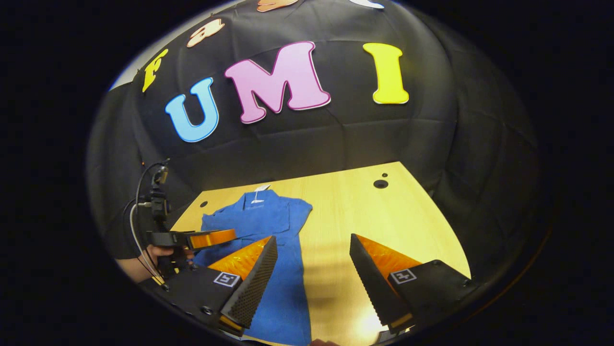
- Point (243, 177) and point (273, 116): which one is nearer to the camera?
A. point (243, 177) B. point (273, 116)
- B. point (273, 116)
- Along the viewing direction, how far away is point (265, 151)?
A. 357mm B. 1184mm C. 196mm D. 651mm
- D. 651mm
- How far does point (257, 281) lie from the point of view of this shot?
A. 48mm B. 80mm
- B. 80mm
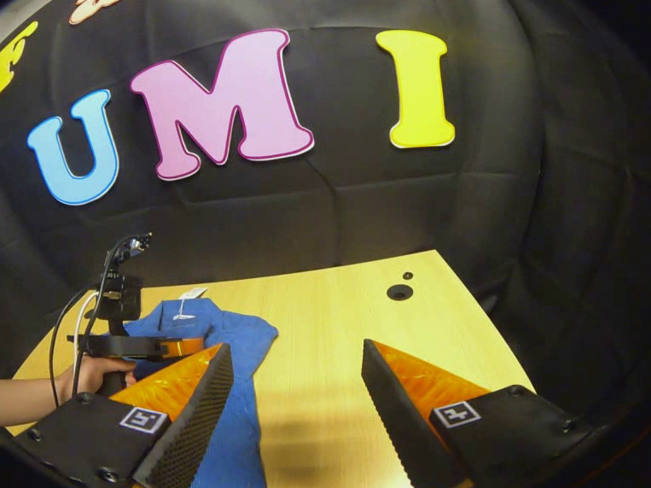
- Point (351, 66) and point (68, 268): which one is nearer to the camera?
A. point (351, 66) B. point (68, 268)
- A. point (351, 66)
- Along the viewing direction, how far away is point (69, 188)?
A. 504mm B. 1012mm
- A. 504mm
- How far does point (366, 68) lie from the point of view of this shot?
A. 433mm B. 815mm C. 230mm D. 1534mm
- A. 433mm
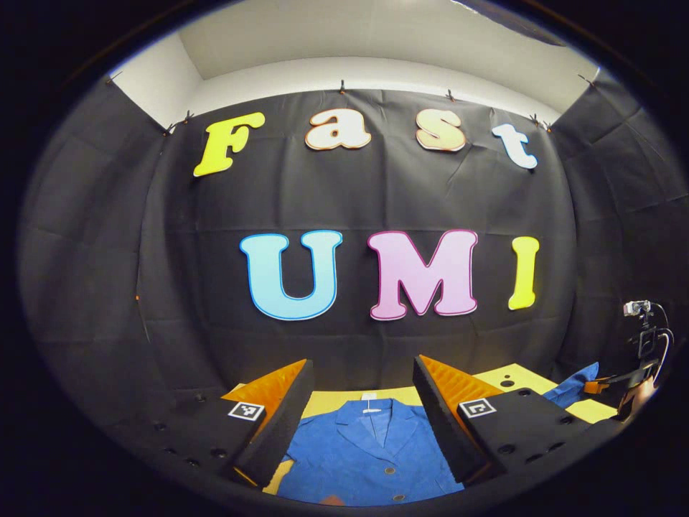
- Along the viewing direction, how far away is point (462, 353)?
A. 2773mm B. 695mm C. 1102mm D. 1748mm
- B. 695mm
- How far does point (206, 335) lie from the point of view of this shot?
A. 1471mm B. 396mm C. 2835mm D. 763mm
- D. 763mm
